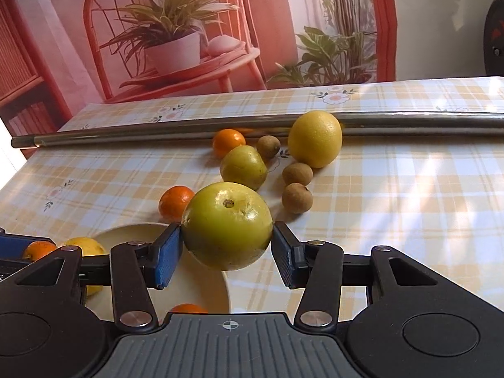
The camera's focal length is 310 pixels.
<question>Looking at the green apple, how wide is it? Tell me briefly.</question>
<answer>About 4.2 cm, judging by the image.</answer>
